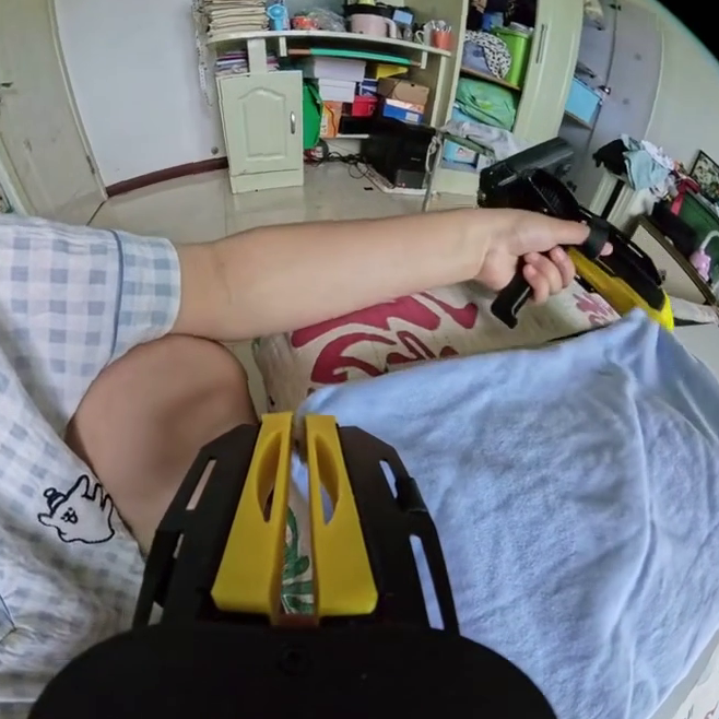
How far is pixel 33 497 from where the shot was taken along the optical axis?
0.10m

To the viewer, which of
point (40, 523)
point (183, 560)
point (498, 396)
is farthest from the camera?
point (498, 396)

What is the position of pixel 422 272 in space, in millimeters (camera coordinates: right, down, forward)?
(52, -71, 250)

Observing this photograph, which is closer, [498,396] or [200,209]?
[498,396]

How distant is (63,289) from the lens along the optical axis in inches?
5.14

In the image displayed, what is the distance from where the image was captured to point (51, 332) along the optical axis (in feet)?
0.41

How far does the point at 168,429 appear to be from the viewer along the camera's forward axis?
7.20 inches

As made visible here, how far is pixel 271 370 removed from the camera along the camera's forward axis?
0.934 feet

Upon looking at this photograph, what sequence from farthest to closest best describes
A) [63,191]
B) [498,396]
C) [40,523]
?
1. [63,191]
2. [498,396]
3. [40,523]

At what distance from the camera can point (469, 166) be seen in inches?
84.18

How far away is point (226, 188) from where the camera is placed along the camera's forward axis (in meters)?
1.86

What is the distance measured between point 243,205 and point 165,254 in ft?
5.93

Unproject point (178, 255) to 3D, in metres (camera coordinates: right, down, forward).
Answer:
(-0.129, -0.084, 0.199)

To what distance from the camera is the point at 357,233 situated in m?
0.23

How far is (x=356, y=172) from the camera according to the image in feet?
7.30

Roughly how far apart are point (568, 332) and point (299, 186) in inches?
81.94

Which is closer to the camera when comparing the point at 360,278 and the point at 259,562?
the point at 259,562

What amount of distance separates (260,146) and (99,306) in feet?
6.51

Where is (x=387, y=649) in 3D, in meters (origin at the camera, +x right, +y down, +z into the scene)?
(0.008, 0.049, 0.038)

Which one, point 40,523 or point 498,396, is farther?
point 498,396

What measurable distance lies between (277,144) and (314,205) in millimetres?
477

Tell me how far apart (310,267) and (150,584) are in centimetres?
21.6
